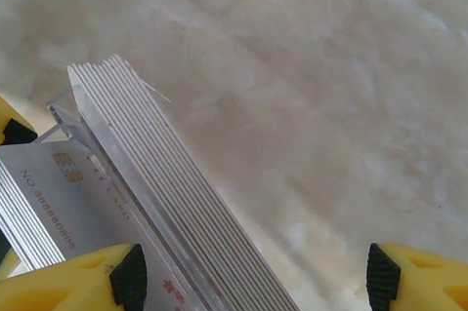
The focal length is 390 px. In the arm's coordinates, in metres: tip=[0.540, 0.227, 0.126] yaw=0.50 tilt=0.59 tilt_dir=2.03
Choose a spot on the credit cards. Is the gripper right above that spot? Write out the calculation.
Credit cards: at (172, 207)
Where the gripper would land: (257, 259)
Gap right in the picture ~ -0.021 m
Gap up in the picture ~ 0.014 m
Picture right, in the arm's axes = (cos(yaw), sin(yaw)) = (cos(0.50), sin(0.50)) = (0.878, 0.479)
Picture up, in the arm's axes = (-sin(yaw), cos(yaw)) = (-0.479, 0.878)
Move = gap right * picture right + gap up * picture up = -0.021 * (0.878, 0.479) + 0.014 * (-0.479, 0.878) = (-0.025, 0.002) m
New position = tip + move = (0.540, 0.227) + (-0.025, 0.002) = (0.515, 0.229) m
Length of the move = sqrt((-0.025)**2 + 0.002**2) = 0.025 m
Lined up (within 0.02 m)? 0.025 >= 0.02, so no
